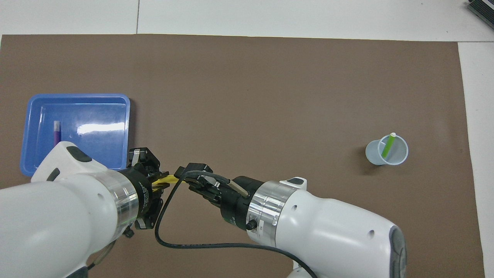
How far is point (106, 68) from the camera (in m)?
0.91
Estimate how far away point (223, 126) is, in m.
0.89
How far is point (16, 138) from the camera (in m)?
0.88
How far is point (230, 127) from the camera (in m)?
0.89
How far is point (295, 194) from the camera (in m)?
0.34
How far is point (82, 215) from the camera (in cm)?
23.6
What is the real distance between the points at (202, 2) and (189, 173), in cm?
77.2
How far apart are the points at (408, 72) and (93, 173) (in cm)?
100.5
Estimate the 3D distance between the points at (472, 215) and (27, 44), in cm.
161.2
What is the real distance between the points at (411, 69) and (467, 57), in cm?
20.7
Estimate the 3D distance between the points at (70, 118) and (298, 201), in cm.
87.3
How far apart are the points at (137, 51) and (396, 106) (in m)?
0.91
